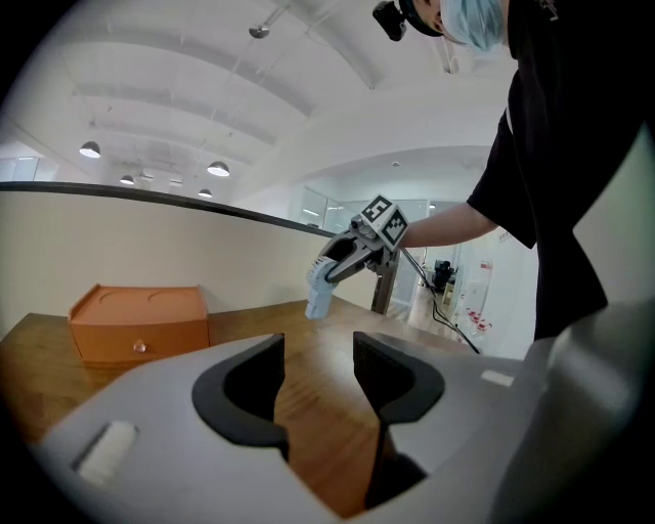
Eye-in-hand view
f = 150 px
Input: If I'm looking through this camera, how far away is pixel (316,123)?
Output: Around 240.5 centimeters.
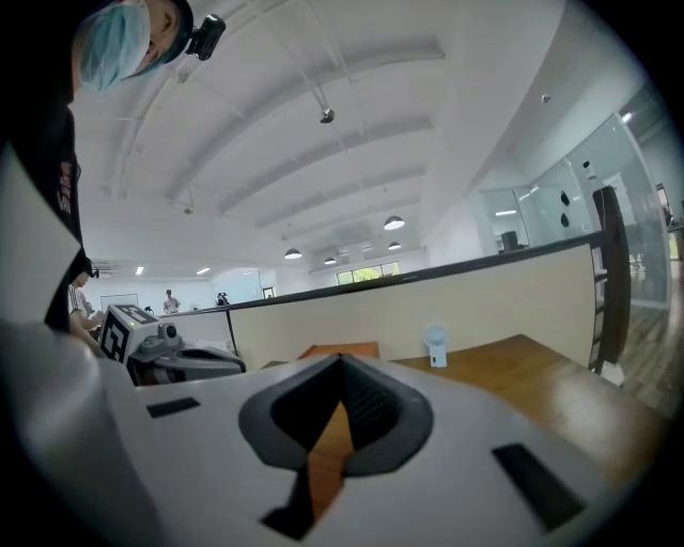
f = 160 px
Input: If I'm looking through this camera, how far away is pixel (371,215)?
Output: Around 488.3 centimeters.
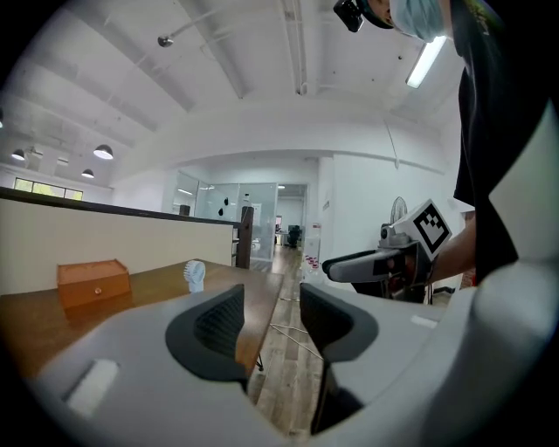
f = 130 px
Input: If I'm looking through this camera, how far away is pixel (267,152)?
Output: Around 202.8 centimeters.
